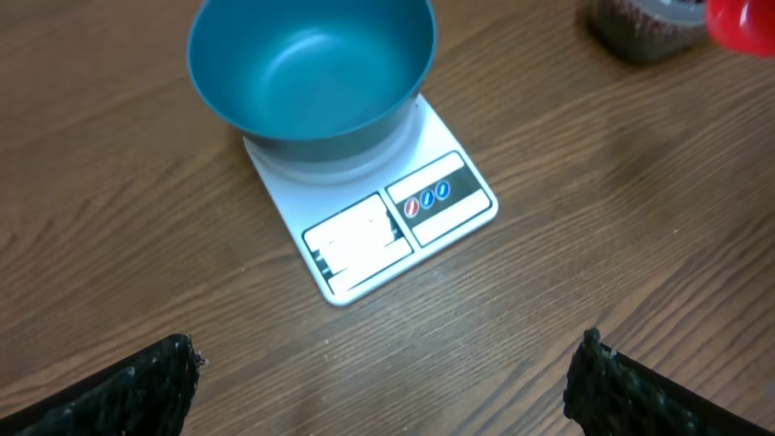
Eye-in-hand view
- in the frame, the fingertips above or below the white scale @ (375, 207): Below.
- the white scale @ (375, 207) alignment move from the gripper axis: Left 0.01 m; down 0.05 m.
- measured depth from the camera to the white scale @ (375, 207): 0.30 m.
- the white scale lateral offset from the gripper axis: Left 0.01 m.
